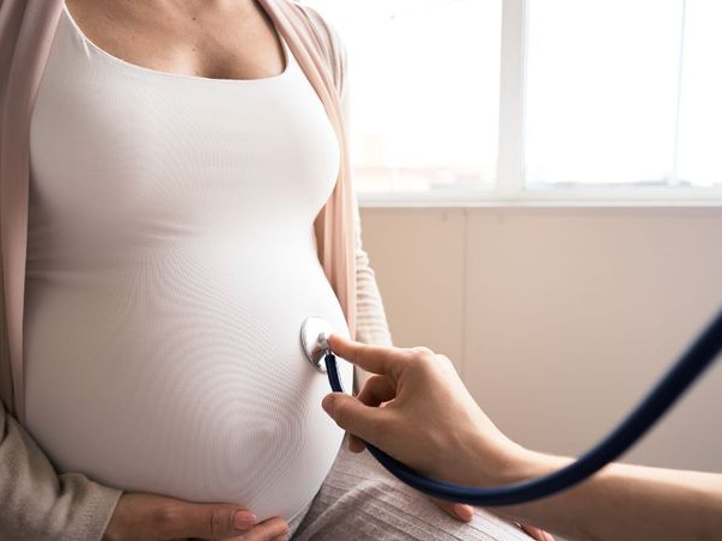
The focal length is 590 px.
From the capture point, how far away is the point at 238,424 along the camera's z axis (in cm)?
58

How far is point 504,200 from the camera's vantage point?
1.66 m

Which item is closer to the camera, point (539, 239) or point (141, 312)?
point (141, 312)

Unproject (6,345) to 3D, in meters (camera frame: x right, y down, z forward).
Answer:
(-0.36, 0.08, 0.59)

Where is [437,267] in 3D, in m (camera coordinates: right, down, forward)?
(0.20, -0.01, 1.53)

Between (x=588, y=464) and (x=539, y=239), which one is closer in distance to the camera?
(x=588, y=464)

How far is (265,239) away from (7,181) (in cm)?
26

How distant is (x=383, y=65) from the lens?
6.10 feet

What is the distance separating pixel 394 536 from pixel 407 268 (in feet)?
3.18

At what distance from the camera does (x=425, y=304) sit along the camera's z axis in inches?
61.2

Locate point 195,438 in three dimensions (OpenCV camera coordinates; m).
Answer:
(-0.16, 0.16, 0.56)

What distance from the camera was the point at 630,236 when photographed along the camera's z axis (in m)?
1.34

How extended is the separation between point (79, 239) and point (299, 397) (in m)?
0.28

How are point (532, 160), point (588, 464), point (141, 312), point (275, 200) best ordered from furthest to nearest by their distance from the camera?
point (532, 160) → point (275, 200) → point (141, 312) → point (588, 464)

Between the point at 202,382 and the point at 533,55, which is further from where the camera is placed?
the point at 533,55

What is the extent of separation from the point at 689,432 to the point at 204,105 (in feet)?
4.07

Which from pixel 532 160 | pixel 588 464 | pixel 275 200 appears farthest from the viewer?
pixel 532 160

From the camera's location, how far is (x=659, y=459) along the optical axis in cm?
134

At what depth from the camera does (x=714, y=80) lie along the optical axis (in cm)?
145

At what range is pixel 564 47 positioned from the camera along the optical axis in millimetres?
1581

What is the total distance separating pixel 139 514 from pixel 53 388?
0.49ft

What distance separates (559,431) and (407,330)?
1.47 feet

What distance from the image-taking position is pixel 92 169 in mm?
573
